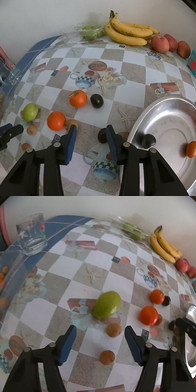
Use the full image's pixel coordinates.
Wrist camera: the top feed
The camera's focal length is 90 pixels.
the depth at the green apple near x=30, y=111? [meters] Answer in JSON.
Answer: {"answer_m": 0.172}
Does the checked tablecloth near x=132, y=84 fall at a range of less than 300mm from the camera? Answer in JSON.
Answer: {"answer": true}
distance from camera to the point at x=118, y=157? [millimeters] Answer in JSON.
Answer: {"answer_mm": 66}
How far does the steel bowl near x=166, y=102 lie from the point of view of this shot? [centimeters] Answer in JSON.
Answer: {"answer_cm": 14.4}
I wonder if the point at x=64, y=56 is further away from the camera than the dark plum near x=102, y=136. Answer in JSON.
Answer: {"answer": true}
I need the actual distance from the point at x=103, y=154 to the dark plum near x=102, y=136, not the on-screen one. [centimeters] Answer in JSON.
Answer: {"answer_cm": 3.8}
